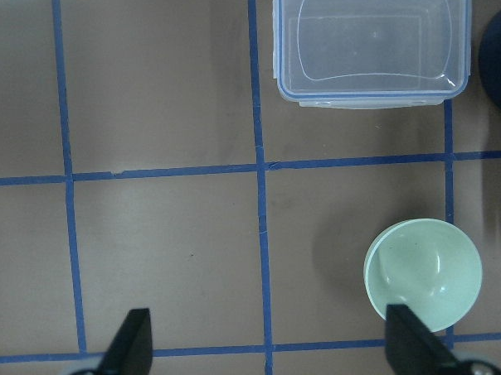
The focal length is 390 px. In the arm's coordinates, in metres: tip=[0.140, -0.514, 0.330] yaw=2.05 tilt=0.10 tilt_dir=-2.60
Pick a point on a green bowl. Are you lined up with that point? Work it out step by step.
Green bowl: at (422, 263)
Going straight down, the gripper lands at: (251, 221)
Gap right in the picture ≈ 0.217 m
Gap up in the picture ≈ -0.060 m
Picture right, in the arm's axes = (cos(yaw), sin(yaw)) = (cos(2.05), sin(2.05)) = (-0.461, 0.887)
Picture up, in the arm's axes = (-sin(yaw), cos(yaw)) = (-0.887, -0.461)
Move = gap right × picture right + gap up × picture up = 0.217 × (-0.461, 0.887) + (-0.060) × (-0.887, -0.461) = (-0.047, 0.220) m
New position = tip + move = (0.140, -0.514) + (-0.047, 0.220) = (0.093, -0.294) m
Distance to move = √((-0.047)² + 0.220²) = 0.225 m
Lined up (within 0.02 m)? 0.225 ≥ 0.02, so no
